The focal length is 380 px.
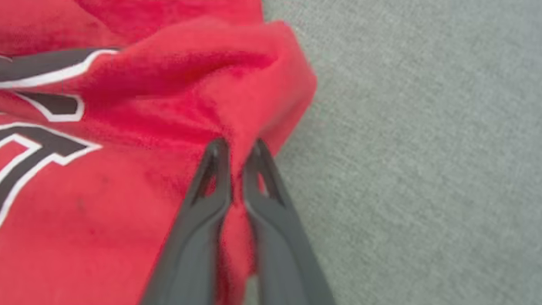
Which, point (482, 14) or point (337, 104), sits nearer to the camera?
point (337, 104)

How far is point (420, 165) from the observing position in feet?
0.591

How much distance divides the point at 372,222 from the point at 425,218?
0.082 feet

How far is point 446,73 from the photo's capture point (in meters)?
0.199

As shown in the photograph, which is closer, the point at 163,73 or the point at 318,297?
the point at 318,297

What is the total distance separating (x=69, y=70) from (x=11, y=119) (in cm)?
2.9

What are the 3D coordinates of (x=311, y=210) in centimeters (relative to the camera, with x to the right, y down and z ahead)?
(1.7, 2.4, 16.4)

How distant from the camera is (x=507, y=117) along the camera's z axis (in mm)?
198

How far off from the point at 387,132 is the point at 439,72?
48 mm

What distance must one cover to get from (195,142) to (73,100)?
0.049m

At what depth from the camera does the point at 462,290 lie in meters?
0.168

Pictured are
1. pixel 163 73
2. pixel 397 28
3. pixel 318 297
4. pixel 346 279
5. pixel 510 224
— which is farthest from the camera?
pixel 397 28

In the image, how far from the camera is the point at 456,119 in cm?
19.1

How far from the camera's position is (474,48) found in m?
0.209

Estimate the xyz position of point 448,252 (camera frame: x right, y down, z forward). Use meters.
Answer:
(0.075, 0.042, 0.171)

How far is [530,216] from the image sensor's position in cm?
18.4

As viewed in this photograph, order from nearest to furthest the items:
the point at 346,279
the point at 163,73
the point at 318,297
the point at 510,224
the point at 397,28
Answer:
the point at 318,297, the point at 163,73, the point at 346,279, the point at 510,224, the point at 397,28

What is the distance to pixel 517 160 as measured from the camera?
0.191 m

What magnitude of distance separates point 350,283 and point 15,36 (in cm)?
16.6

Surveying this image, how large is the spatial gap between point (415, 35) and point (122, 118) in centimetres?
15.7

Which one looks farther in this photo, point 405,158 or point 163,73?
point 405,158

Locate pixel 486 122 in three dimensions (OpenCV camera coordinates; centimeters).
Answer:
(10.6, -1.5, 19.5)

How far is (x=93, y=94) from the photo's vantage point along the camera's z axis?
0.411ft
